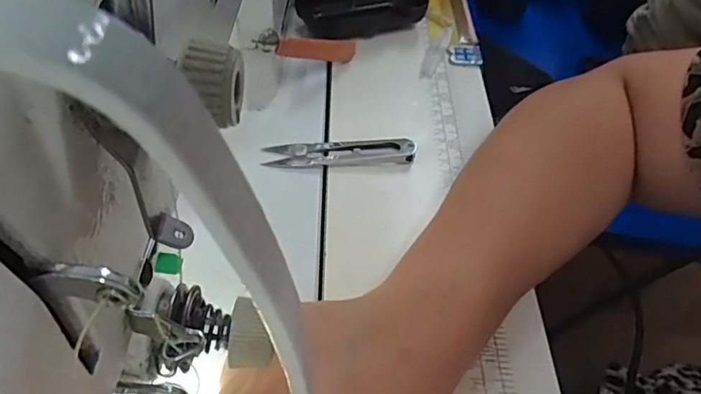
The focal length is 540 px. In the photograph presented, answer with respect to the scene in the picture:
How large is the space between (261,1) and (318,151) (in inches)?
4.08

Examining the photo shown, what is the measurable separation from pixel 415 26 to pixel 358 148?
173mm

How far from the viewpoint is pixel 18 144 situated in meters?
0.079

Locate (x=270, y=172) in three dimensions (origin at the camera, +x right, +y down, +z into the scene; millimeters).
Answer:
(-54, -17, 357)

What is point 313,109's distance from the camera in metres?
0.399

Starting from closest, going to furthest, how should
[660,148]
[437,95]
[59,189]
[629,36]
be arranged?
1. [59,189]
2. [660,148]
3. [437,95]
4. [629,36]

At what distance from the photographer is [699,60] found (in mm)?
290

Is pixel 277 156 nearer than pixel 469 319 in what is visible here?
No

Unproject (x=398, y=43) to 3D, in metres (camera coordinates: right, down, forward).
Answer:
(0.041, -0.133, 0.459)

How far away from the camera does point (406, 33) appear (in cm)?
47.2

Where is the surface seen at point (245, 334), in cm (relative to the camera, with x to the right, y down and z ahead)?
(-2.9, 3.8, 14.9)

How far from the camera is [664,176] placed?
296 mm

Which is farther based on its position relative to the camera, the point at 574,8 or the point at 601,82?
the point at 574,8

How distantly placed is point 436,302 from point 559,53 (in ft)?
2.512

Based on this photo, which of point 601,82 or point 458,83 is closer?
point 601,82

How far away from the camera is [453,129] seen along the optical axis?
1.298 ft

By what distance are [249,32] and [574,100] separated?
205 millimetres

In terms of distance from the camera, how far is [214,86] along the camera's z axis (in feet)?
0.269

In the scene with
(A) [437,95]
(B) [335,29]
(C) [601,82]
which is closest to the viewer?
(C) [601,82]

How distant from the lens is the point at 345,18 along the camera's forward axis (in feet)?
1.510

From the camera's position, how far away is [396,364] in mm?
214

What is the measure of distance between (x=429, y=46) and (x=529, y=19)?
422mm

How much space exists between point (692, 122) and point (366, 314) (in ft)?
0.636
